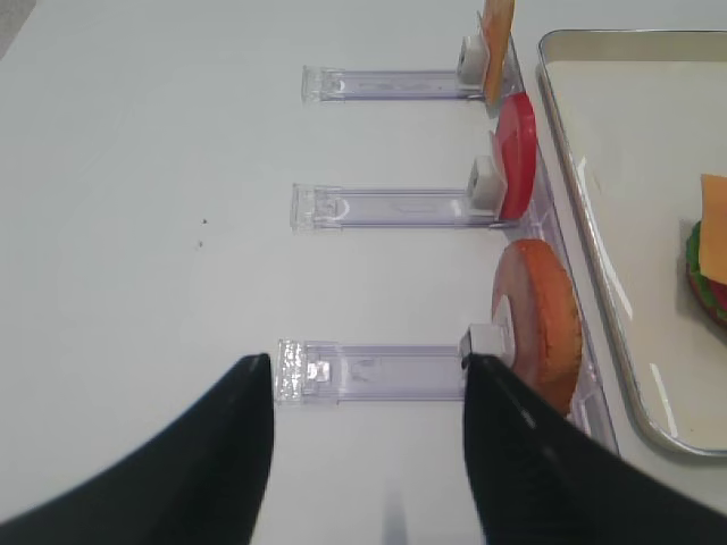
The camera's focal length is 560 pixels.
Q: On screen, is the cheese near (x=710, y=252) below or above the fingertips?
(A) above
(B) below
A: A
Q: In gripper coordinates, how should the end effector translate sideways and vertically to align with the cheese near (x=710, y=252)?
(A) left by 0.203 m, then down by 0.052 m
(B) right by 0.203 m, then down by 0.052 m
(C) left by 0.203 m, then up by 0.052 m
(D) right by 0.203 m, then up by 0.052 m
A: B
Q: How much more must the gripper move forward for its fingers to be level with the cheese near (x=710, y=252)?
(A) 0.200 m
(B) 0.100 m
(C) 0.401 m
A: A
